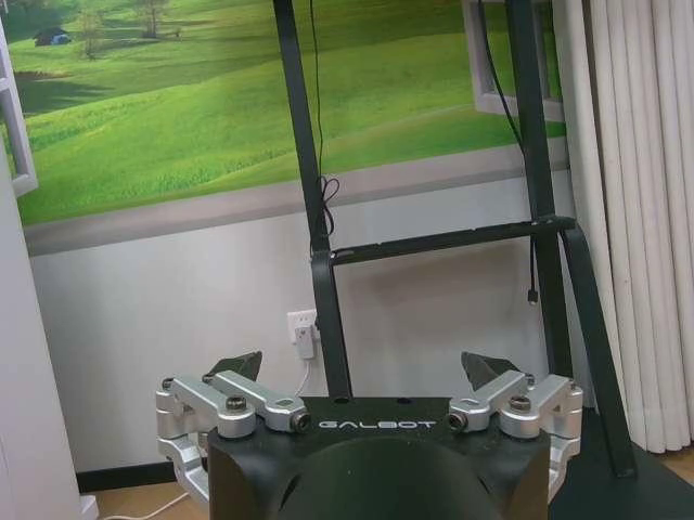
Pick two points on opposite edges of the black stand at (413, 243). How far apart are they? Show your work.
Real size ≈ 53.0 cm
Opposite edges: (311, 258), (573, 220)
Apparent size = sqrt((573 - 311)^2 + (258 - 220)^2) = 265 px
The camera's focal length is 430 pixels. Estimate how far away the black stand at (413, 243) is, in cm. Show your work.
Distance from the camera = focal length * real size / apparent size = 430 * 53.0 / 265 = 86.0 cm
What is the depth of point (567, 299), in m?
1.023
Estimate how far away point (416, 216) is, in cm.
110.5
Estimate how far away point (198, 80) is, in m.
1.094
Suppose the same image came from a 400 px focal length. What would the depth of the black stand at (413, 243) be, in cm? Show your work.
Distance from the camera = focal length * real size / apparent size = 400 * 53.0 / 265 = 80.0 cm
